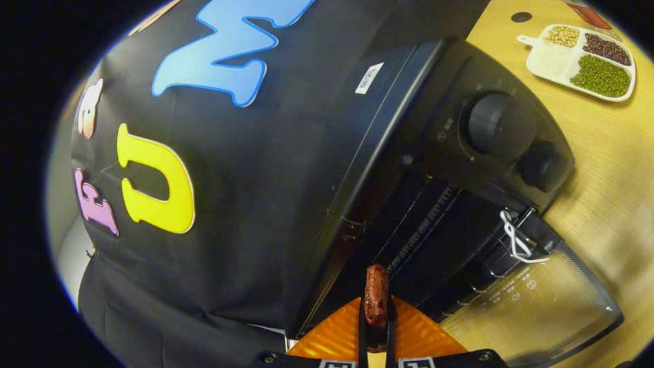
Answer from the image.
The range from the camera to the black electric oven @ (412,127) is 89 millimetres.
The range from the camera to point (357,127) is 133 millimetres.
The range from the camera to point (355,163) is 115 millimetres.
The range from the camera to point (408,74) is 87 millimetres.
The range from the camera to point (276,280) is 590 millimetres.
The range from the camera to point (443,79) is 78 millimetres.
